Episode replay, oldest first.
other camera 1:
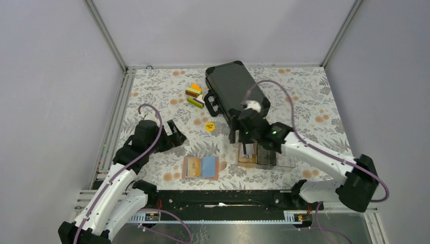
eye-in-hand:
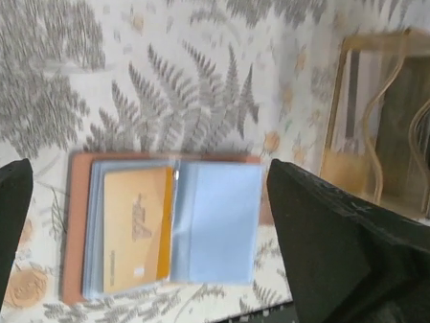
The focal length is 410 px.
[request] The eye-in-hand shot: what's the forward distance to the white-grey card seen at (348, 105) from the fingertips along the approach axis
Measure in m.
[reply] 0.186 meters.
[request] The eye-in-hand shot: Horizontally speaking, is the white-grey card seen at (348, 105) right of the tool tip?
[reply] Yes.
